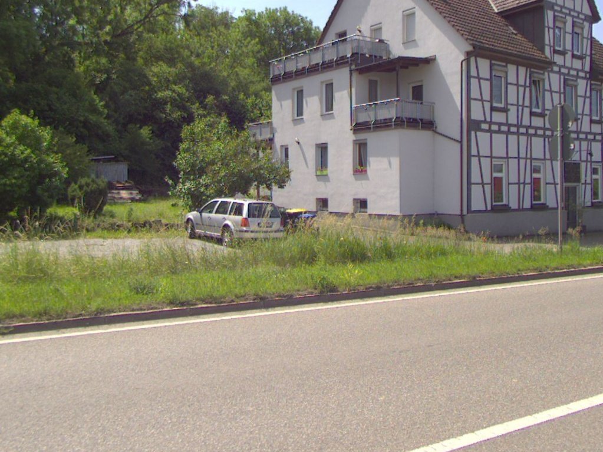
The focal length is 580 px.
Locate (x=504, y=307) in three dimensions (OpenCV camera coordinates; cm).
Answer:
(259, 100, 770)

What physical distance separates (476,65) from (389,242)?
17.0m

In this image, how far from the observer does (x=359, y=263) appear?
31.3ft

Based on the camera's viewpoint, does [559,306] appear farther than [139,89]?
No

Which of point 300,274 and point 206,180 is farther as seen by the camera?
point 206,180

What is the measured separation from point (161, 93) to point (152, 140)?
5.76 m

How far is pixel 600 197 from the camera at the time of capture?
33.4m

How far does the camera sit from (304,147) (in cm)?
3026

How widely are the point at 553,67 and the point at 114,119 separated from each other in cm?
2850

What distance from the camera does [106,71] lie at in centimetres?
5155

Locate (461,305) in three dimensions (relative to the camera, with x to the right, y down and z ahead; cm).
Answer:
(205, 98, 770)

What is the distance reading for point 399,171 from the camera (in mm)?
25630

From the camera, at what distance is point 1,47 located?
32.3 m

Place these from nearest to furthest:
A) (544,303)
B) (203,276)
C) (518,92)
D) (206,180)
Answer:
(203,276), (544,303), (206,180), (518,92)

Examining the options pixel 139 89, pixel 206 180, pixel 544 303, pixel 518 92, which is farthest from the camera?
pixel 139 89

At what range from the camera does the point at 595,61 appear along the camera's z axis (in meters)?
32.8

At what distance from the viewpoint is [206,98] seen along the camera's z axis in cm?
4595

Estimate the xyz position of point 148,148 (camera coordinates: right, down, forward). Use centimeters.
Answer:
(-1132, -552, 4199)

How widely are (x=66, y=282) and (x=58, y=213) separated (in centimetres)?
1397

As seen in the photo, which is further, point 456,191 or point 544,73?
point 544,73

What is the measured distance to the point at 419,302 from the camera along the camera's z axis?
7900 millimetres

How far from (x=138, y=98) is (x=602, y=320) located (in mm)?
42441

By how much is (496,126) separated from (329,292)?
70.5ft
